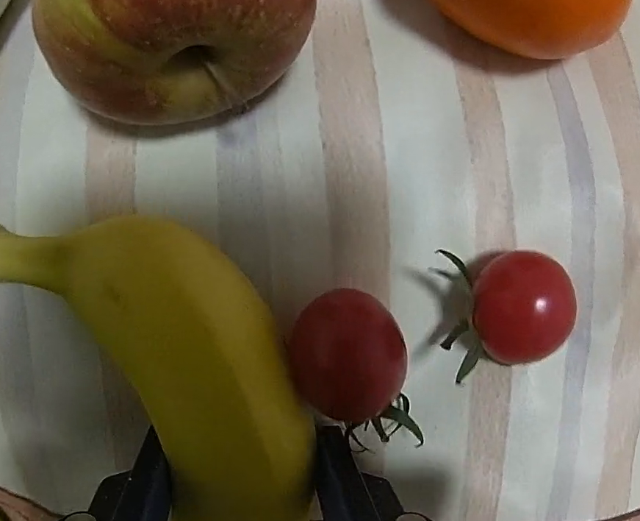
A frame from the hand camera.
Work out how far pixel (176,356) is from the camera's viewpoint.
A. 0.010 m
B. 0.040 m
C. 0.082 m
D. 0.020 m
Answer: C
How do pixel (346,502) and pixel (238,154) compare, which is closer to the camera?
A. pixel (238,154)
B. pixel (346,502)
Answer: B
In three-dimensional space, how far apart are pixel (484,368) and pixel (176,356)?
A. 0.079 m
B. 0.282 m
C. 0.184 m
D. 0.120 m
Answer: A
Need depth of pixel (204,341) from the camera.
A. 0.034 m
B. 0.083 m
C. 0.053 m
D. 0.021 m
Answer: B
Pixel (179,485) — depth?
A. 0.083 m
B. 0.049 m
Answer: A
In the actual world, pixel (346,502) is how far from pixel (238,154)?
A. 0.036 m
B. 0.129 m
C. 0.055 m
D. 0.084 m
Answer: D
How much distance separates the camera from pixel (65,185)?
A. 0.111 m
B. 0.051 m
Answer: A
